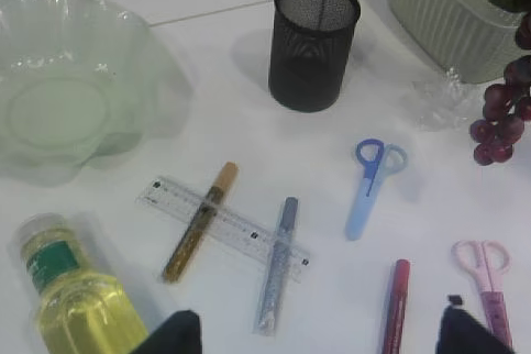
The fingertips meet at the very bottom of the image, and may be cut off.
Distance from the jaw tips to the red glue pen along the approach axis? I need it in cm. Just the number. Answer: 26.8
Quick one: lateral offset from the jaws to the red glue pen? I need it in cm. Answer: 6.0 right
